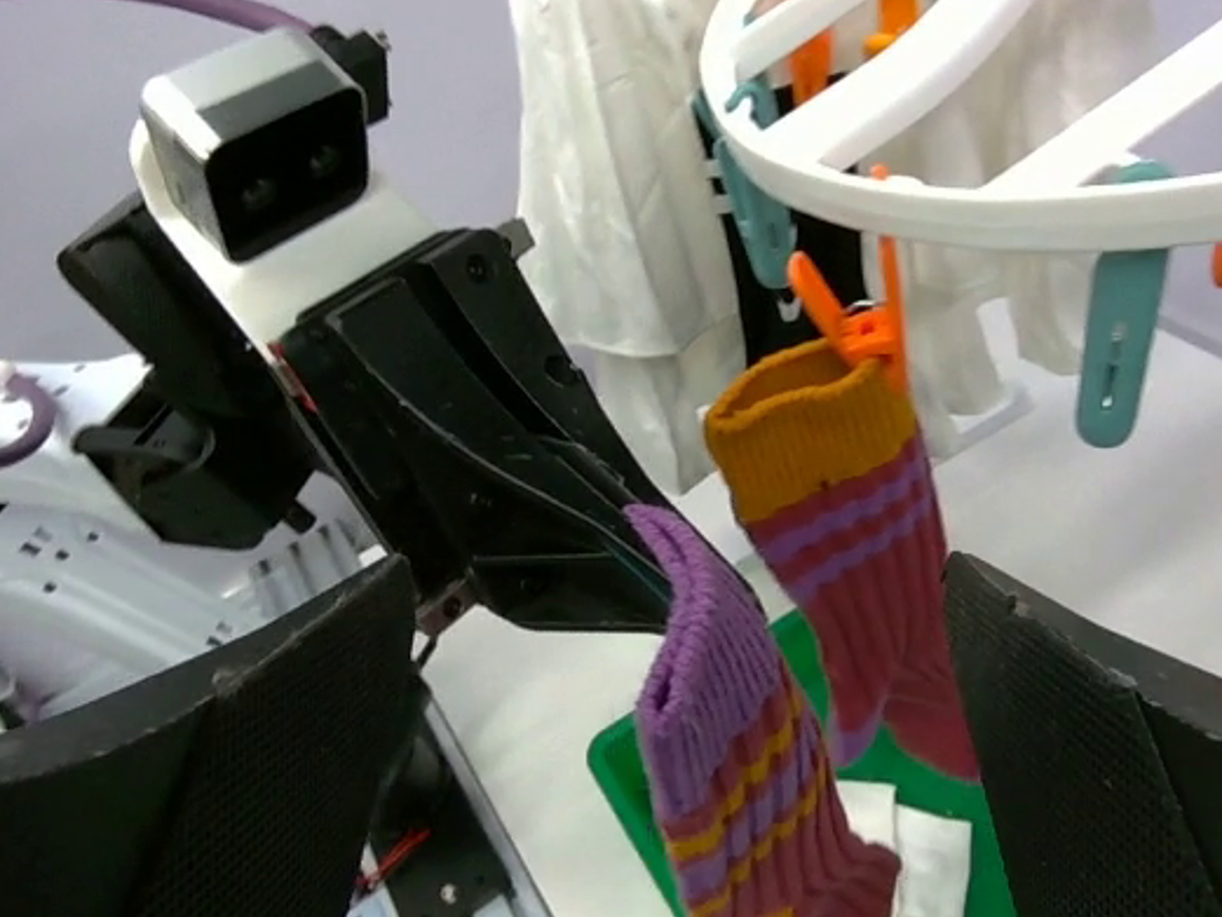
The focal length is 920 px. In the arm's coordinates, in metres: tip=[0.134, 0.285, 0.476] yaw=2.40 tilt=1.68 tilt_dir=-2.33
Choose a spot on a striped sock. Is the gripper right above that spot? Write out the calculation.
Striped sock: at (725, 803)
Where the gripper would land: (720, 721)
Error right in the image ≈ -0.002 m
Error up in the image ≈ -0.006 m
Image right, in the arm's axes = (cos(yaw), sin(yaw)) = (cos(2.40), sin(2.40)) = (-0.737, 0.675)
Image up, in the arm's axes = (-sin(yaw), cos(yaw)) = (-0.675, -0.737)
Move = error right · image right + error up · image up = -0.002 · (-0.737, 0.675) + (-0.006) · (-0.675, -0.737) = (0.006, 0.003) m
Goal = tip + move = (0.134, 0.285) + (0.006, 0.003) = (0.140, 0.288) m
Length of the move = √(0.006² + 0.003²) = 0.007 m
Lined up (within 0.02 m)? 0.007 < 0.02, so yes
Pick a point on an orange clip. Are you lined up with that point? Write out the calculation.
Orange clip: at (843, 317)
Where the gripper would land: (720, 721)
Error right in the image ≈ 0.040 m
Error up in the image ≈ 0.126 m
Image right, in the arm's axes = (cos(yaw), sin(yaw)) = (cos(2.40), sin(2.40)) = (-0.737, 0.675)
Image up, in the arm's axes = (-sin(yaw), cos(yaw)) = (-0.675, -0.737)
Move = error right · image right + error up · image up = 0.040 · (-0.737, 0.675) + 0.126 · (-0.675, -0.737) = (-0.115, -0.066) m
Goal = tip + move = (0.134, 0.285) + (-0.115, -0.066) = (0.019, 0.219) m
Length of the move = √((-0.115)² + (-0.066)²) = 0.133 m
Lined up (within 0.02 m)? 0.133 ≥ 0.02, so no
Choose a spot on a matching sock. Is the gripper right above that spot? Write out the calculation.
Matching sock: at (843, 505)
Where the gripper would land: (720, 721)
Error right in the image ≈ 0.032 m
Error up in the image ≈ 0.093 m
Image right, in the arm's axes = (cos(yaw), sin(yaw)) = (cos(2.40), sin(2.40)) = (-0.737, 0.675)
Image up, in the arm's axes = (-sin(yaw), cos(yaw)) = (-0.675, -0.737)
Move = error right · image right + error up · image up = 0.032 · (-0.737, 0.675) + 0.093 · (-0.675, -0.737) = (-0.086, -0.047) m
Goal = tip + move = (0.134, 0.285) + (-0.086, -0.047) = (0.048, 0.238) m
Length of the move = √((-0.086)² + (-0.047)²) = 0.098 m
Lined up (within 0.02 m)? 0.098 ≥ 0.02, so no
